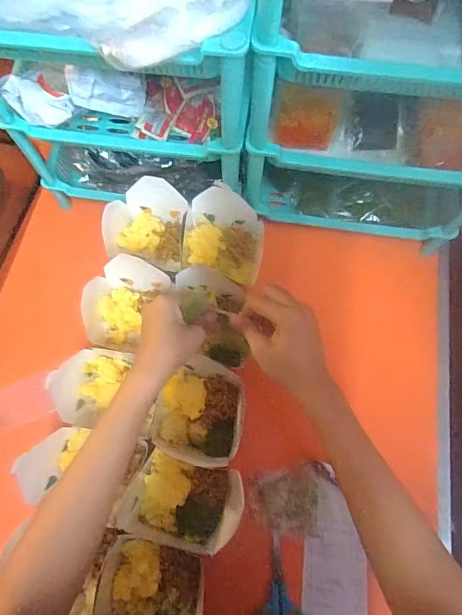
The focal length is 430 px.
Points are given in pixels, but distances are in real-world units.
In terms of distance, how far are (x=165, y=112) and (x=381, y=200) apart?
34.3 centimetres

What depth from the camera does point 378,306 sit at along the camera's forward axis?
2.118 ft

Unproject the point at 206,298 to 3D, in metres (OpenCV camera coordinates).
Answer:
(-0.030, -0.010, 0.479)

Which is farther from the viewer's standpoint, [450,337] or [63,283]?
[63,283]

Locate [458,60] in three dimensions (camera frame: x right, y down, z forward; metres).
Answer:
(0.223, -0.245, 0.446)

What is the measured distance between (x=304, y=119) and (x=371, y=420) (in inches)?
16.50

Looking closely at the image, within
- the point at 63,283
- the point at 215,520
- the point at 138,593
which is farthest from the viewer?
the point at 63,283

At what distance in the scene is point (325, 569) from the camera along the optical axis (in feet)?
1.784

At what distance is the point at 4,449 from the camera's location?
61.3cm

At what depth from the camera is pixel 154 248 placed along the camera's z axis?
640mm

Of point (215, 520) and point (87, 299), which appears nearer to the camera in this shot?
point (215, 520)

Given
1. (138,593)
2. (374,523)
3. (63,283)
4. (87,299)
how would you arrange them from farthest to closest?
(63,283) → (87,299) → (138,593) → (374,523)

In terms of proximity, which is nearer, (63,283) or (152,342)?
(152,342)

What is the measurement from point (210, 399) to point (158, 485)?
12.5 cm

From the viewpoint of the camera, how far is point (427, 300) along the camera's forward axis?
64.9cm

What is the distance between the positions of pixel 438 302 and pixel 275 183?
0.309 m

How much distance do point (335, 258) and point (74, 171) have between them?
0.428 metres

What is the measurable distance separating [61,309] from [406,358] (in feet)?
1.812

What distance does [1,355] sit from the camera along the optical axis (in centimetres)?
63.7

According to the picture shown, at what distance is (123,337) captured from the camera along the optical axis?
596 mm

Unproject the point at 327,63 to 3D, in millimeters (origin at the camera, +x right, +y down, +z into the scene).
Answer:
(86, -223, 403)

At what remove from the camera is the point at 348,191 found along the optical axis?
66.9 cm

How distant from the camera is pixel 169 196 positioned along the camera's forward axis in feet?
2.036
